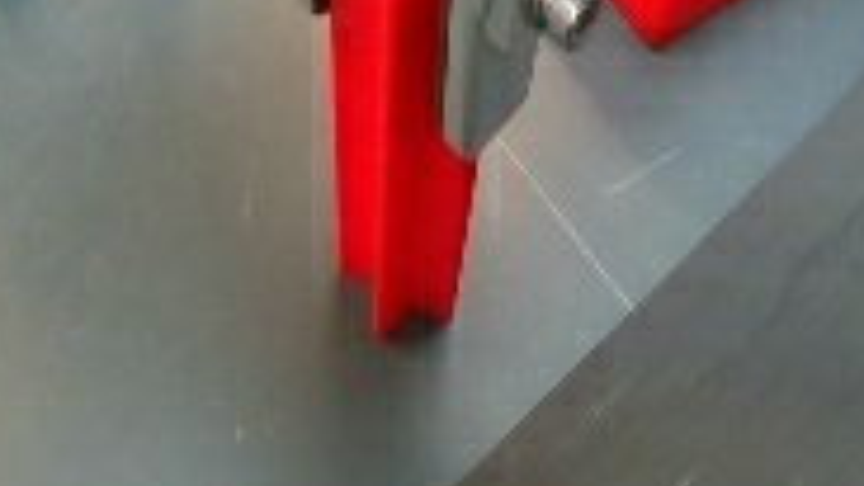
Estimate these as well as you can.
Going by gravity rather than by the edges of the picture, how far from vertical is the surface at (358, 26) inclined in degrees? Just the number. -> 3
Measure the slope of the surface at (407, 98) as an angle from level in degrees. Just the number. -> 90
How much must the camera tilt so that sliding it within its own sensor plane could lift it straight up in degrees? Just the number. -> 60
